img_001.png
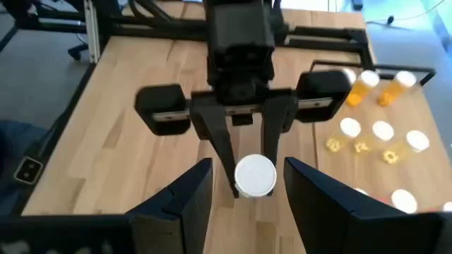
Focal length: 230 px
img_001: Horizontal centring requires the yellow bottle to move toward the left.
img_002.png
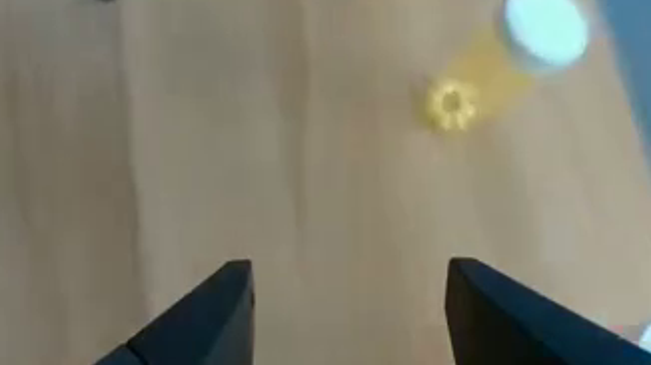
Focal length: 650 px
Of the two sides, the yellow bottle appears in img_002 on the right.
